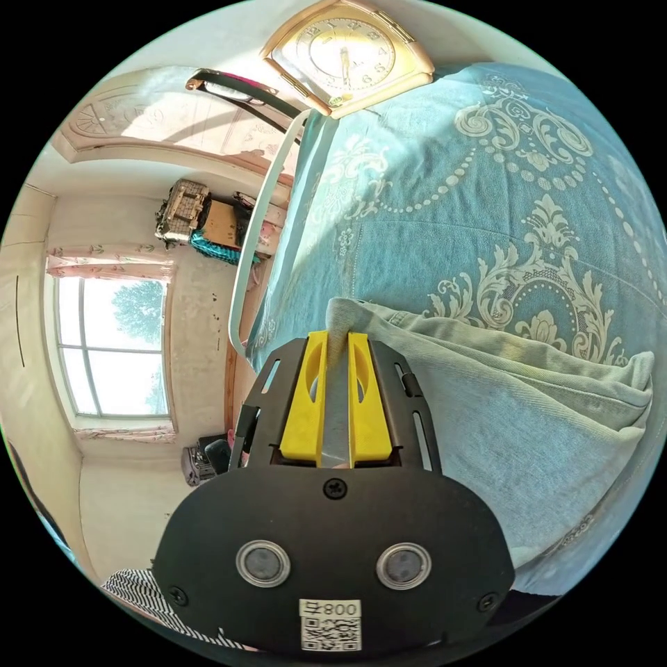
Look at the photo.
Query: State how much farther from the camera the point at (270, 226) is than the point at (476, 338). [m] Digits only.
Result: 2.14
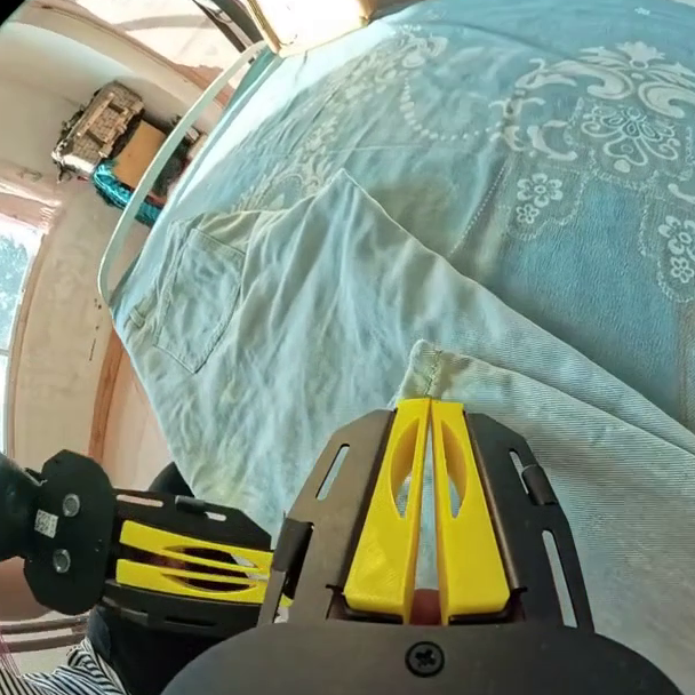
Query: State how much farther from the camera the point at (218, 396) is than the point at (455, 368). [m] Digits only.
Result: 0.24
